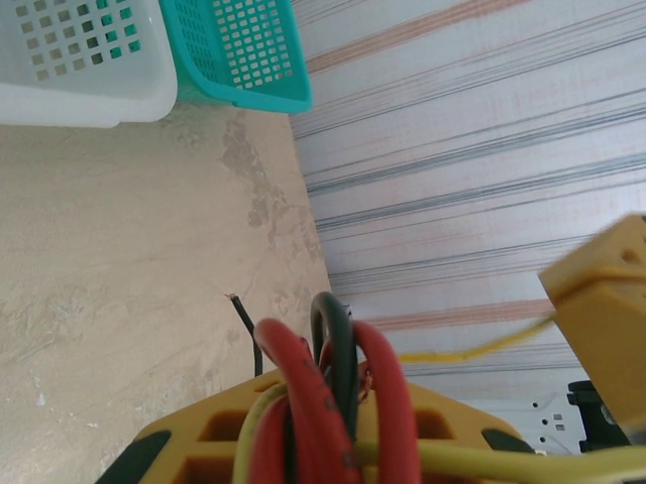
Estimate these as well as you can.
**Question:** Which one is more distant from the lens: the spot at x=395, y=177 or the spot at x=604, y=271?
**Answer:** The spot at x=395, y=177 is further.

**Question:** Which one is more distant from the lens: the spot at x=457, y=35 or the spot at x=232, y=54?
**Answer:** The spot at x=457, y=35 is further.

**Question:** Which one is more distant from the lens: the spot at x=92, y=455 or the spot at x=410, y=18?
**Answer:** The spot at x=410, y=18 is further.

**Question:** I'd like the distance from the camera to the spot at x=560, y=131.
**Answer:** Its depth is about 63.3 cm.

